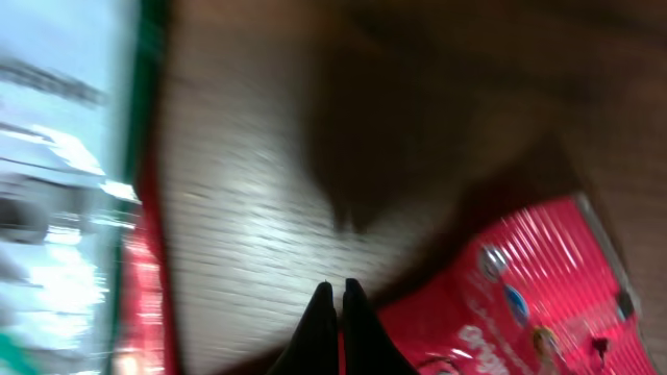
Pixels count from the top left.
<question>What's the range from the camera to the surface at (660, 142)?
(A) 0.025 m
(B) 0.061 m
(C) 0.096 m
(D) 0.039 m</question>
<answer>C</answer>
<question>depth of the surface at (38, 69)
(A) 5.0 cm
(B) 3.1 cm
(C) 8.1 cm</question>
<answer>C</answer>
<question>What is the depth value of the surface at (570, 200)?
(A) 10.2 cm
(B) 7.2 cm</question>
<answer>A</answer>
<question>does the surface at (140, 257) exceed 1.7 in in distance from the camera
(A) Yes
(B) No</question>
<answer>A</answer>
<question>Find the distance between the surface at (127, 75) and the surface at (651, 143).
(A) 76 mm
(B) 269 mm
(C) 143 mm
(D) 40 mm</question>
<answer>C</answer>
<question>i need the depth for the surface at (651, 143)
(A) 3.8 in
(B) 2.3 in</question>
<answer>A</answer>
